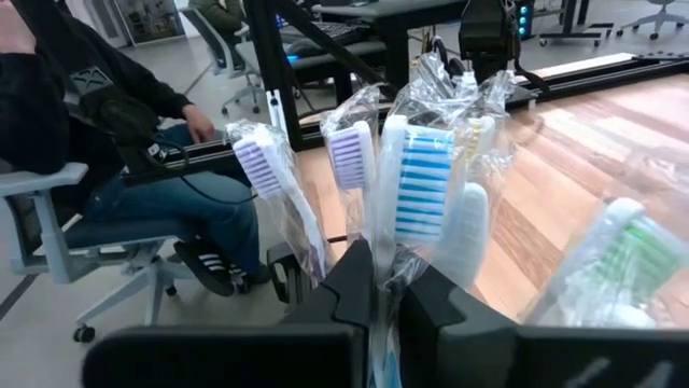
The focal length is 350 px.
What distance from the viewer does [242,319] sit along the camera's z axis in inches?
52.45

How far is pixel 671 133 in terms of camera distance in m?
0.469

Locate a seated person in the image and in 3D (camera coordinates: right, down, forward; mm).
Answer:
(102, 199), at (-704, 14, 1007)

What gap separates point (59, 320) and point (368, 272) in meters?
1.914

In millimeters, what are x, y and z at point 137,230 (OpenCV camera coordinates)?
(-626, 105, 1046)

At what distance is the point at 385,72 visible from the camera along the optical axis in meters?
1.007

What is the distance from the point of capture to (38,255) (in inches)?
41.45

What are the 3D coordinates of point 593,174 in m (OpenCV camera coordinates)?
(0.299, -0.025, 0.416)

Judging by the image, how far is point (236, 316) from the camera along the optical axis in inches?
53.20

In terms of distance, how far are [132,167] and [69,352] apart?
1.237 m

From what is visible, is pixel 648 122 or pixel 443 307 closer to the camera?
pixel 443 307

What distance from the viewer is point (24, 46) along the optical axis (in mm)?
757

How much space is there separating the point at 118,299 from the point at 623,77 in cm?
170.1

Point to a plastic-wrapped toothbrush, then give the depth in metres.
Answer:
[419, 194], 0.087 metres

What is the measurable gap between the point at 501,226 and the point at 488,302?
10.3cm

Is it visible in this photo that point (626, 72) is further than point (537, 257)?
Yes

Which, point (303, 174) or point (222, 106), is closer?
point (303, 174)

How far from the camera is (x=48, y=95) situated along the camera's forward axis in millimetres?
793

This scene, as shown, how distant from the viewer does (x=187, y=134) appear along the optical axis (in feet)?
4.125
